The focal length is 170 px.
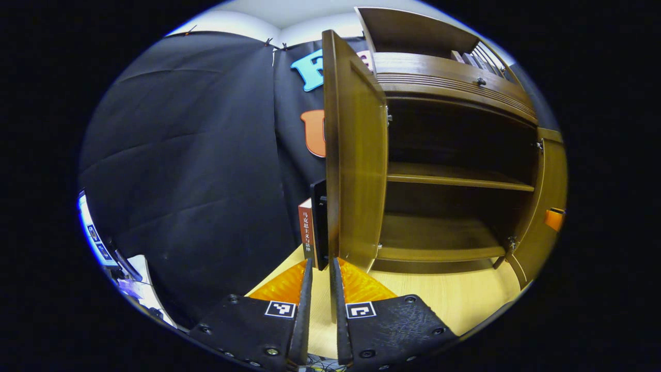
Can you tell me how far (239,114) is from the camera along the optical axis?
640 mm

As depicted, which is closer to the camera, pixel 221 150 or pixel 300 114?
pixel 221 150

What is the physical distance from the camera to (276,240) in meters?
0.893

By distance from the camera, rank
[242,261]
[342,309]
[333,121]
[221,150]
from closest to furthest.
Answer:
[342,309], [333,121], [221,150], [242,261]

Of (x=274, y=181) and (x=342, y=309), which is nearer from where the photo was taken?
(x=342, y=309)

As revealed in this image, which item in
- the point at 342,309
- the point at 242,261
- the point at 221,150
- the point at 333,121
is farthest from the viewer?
the point at 242,261

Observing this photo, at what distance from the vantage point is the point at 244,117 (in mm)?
659

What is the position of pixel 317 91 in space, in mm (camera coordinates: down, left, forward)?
(-611, 65, 775)

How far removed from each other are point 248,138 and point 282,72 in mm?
543

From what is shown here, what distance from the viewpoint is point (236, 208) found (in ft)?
2.327

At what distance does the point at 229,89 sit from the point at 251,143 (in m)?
0.357

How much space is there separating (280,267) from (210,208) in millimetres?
438

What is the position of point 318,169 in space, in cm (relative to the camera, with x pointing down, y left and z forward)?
(-11.0, 5.6, 86.7)

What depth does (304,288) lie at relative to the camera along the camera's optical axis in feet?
0.287

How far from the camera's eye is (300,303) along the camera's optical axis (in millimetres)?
70

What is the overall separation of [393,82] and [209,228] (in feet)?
3.019

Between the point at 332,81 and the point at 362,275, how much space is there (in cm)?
17.3

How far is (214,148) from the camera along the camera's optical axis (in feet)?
1.928

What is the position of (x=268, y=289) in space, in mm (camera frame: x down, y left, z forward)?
(75, 39, 82)

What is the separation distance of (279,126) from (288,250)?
85.8cm

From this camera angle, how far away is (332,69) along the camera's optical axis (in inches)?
4.20

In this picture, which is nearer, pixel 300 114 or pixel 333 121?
pixel 333 121

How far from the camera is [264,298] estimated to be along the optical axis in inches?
2.81
